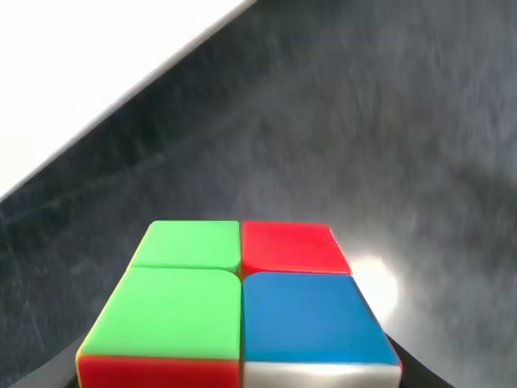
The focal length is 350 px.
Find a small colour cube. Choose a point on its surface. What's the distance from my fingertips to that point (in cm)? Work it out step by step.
Where the fingertips would meet: pixel (242, 305), depth ≈ 9.9 cm
Small colour cube: pixel (284, 247), depth ≈ 10.1 cm
Ahead = object depth - fingertip depth = 10.1 - 9.9 = 0.2 cm
Right of the fingertips ≈ 1.2 cm
Down from the fingertips ≈ -1.6 cm
Distance = √(ahead² + right² + down²) = √(0.2² + 1.2² + (-1.6)²) = 2.0 cm
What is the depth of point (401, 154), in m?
0.30
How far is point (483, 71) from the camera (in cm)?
30.5
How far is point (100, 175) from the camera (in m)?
0.31
